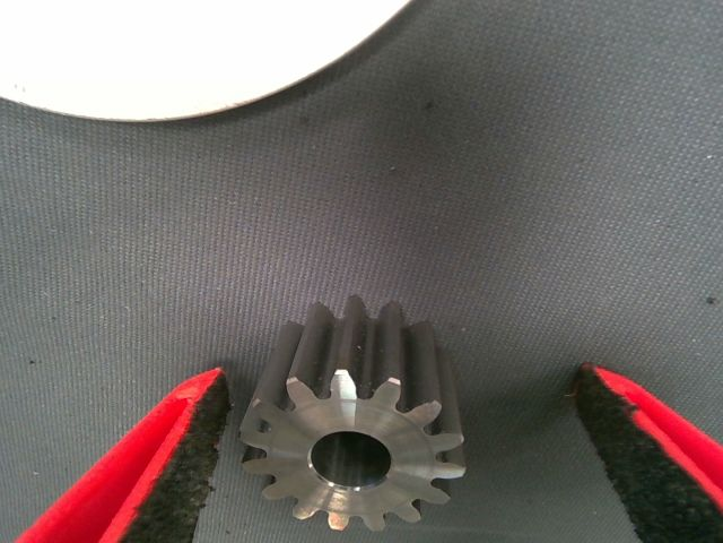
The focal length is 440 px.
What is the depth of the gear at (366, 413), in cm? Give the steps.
Real span ≈ 3.9 cm
Edges: (241, 434), (456, 398)
Apparent span = √((456 - 241)² + (434 - 398)²) = 218 px
Distance = focal length × real span / apparent span = 440 × 3.9 / 218 = 7.9 cm
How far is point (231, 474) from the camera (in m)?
0.117
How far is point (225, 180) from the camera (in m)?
0.081
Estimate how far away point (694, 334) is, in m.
0.091
